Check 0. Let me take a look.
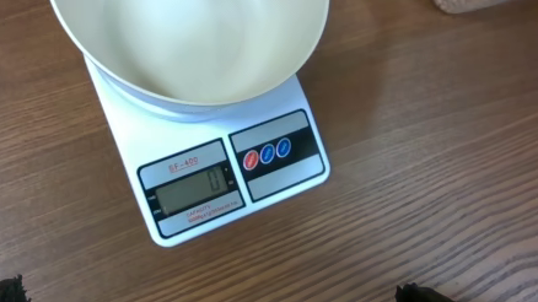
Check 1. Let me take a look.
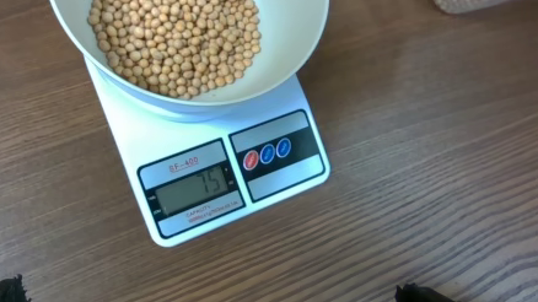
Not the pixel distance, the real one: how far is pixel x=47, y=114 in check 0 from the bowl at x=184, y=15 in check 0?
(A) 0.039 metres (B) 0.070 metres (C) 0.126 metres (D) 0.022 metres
C
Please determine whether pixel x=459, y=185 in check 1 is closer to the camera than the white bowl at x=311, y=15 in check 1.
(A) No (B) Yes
A
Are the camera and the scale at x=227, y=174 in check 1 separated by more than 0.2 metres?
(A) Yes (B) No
A
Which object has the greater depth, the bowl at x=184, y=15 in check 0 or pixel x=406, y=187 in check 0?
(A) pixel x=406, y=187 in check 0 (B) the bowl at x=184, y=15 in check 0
A
